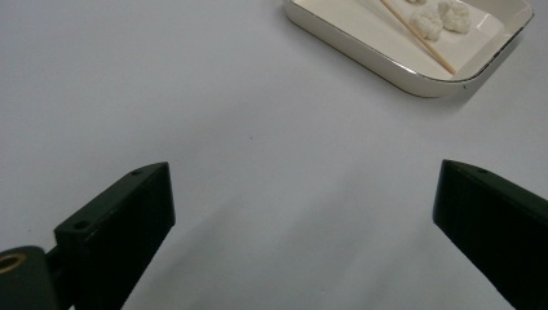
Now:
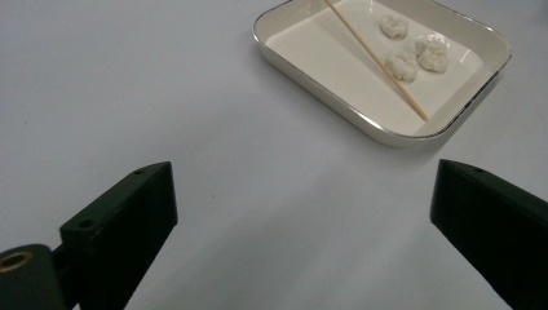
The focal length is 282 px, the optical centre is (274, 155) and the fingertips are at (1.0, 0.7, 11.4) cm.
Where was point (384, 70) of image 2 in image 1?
[409, 29]
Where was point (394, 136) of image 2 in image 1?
[428, 80]
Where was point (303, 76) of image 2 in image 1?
[333, 29]
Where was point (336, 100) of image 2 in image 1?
[368, 49]
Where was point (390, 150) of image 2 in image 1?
[423, 100]
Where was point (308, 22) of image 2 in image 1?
out of view
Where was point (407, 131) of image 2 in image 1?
[440, 77]
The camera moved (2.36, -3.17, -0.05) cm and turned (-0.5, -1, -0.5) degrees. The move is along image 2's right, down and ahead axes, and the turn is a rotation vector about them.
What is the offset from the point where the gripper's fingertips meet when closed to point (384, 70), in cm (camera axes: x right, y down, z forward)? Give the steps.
In image 1: (409, 29)
Lens distortion: small
Without the rotation = (409, 29) rotated by (0.5, 1, 0.5) degrees = (417, 26)
Disparity in y = 26 − 70 = -44 px
Pixels from centre = 26 − 155 = -129 px
Depth = (focal length × move down − pixels from centre × move ahead) / disparity = (282 × (-3.17) − (-129) × (-0.05)) / (-44) = (-893.94 − 6.45) / (-44) = -900.39 / (-44) = 20.5 cm
Right of the camera = (x − centre x) × depth / focal length = (384 − 274) × 20.5 / 282 = 8.0 cm
Down from the camera = (y − centre y) × depth / focal length = (70 − 155) × 20.5 / 282 = -6.2 cm
Offset = (right, down, depth) − fingertips = (8.0, -6.2, 20.5) − (1.0, 0.7, 11.4) = (7.0, -6.9, 9.1) cm
Between the fingers? no
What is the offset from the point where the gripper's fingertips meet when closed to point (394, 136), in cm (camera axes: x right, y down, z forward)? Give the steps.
In image 1: (428, 80)
Lens distortion: small
Without the rotation = (428, 80) rotated by (0.5, 1, 0.5) degrees = (435, 78)
Disparity in y = 78 − 136 = -58 px
Pixels from centre = 78 − 155 = -77 px
Depth = (focal length × move down − pixels from centre × move ahead) / disparity = (282 × (-3.17) − (-77) × (-0.05)) / (-58) = (-893.94 − 3.85) / (-58) = -897.79 / (-58) = 15.5 cm
Right of the camera = (x − centre x) × depth / focal length = (394 − 274) × 15.5 / 282 = 6.6 cm
Down from the camera = (y − centre y) × depth / focal length = (136 − 155) × 15.5 / 282 = -1.0 cm
Offset = (right, down, depth) − fingertips = (6.6, -1.0, 15.5) − (1.0, 0.7, 11.4) = (5.6, -1.7, 4.1) cm
Between the fingers? no
